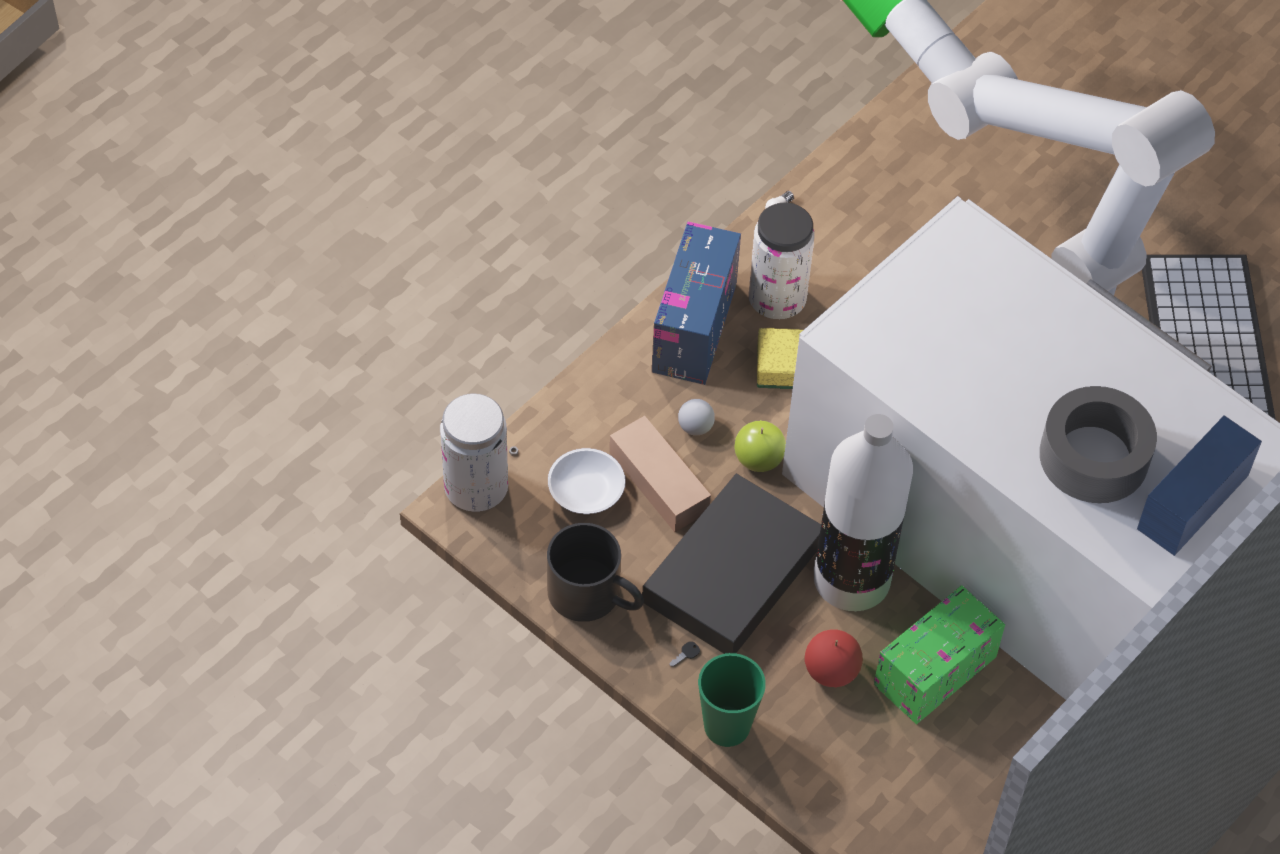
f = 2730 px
Check whether the distance from the camera to point <1164, 141> exceeds 1.4 m.
(A) Yes
(B) No
(A) Yes
Please tell me the depth of the mug seen at <587, 573> as seen from the camera.
(A) 3.1 m
(B) 6.2 m
(A) 3.1 m
Range to the block seen at <1198, 485>?
(A) 13.4 m
(B) 1.3 m
(C) 2.8 m
(D) 6.1 m
(C) 2.8 m
Range to point <1027, 489>?
(A) 1.4 m
(B) 2.8 m
(C) 0.7 m
(B) 2.8 m
How far is point <914, 425> from the bottle seen at <863, 517>? Round it.
0.1 m.
Depth of the bottle seen at <863, 517> from the viewer?
(A) 4.3 m
(B) 2.0 m
(C) 2.9 m
(C) 2.9 m
Who's farther from the camera here, point <37, 367> or point <718, 730>?
(A) point <718, 730>
(B) point <37, 367>
(B) point <37, 367>
